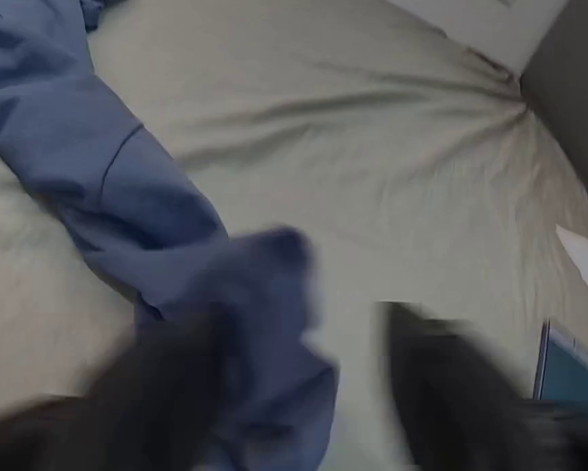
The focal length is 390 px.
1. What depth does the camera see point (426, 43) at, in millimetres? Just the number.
827
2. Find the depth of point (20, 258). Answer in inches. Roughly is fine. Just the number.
6
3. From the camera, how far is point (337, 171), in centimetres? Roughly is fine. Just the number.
32
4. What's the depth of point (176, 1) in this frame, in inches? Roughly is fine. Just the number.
16
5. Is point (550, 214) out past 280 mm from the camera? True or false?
true
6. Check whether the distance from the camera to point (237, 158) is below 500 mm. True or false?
true
